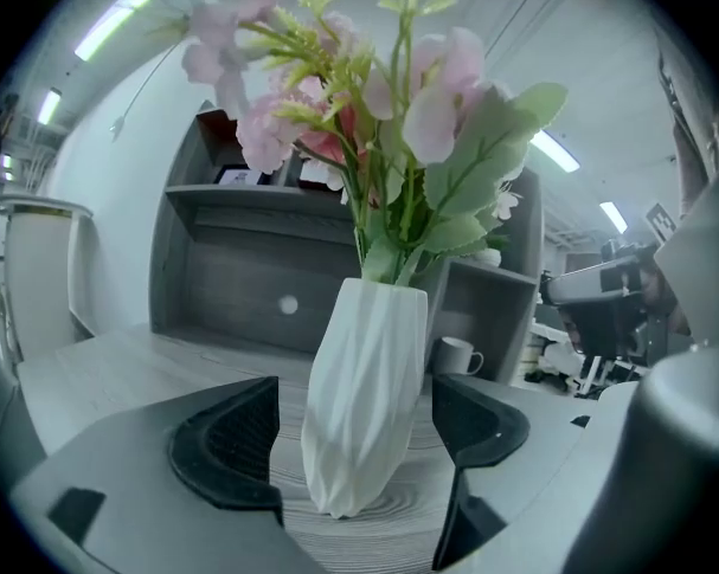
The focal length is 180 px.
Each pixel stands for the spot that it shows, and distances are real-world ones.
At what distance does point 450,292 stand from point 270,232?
1.546 feet

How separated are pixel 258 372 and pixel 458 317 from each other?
0.491m

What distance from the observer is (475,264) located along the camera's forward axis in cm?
29.8

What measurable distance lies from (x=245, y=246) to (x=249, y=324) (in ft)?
0.651

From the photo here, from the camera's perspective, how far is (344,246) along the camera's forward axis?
0.414m

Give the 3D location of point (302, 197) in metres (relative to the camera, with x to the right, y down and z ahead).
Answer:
(-0.096, -0.154, 0.279)

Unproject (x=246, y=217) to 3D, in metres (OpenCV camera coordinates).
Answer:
(-0.270, -0.170, 0.374)

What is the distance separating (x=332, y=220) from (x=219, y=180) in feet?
1.076

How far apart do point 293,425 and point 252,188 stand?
38.0 centimetres

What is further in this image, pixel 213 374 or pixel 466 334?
pixel 466 334

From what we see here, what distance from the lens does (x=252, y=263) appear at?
1.307ft

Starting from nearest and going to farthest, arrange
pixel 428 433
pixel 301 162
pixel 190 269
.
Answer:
1. pixel 428 433
2. pixel 301 162
3. pixel 190 269

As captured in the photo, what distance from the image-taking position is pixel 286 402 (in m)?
0.240

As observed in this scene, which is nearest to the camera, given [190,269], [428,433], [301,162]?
[428,433]

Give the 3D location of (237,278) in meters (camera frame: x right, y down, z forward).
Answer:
(-0.306, -0.022, 0.397)

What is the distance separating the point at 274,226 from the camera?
15.05 inches

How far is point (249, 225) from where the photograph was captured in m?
0.378

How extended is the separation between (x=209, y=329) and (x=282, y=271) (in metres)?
0.270

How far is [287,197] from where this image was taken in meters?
0.286

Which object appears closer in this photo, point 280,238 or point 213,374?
point 213,374

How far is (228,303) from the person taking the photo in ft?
1.310

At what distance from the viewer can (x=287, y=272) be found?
409 mm
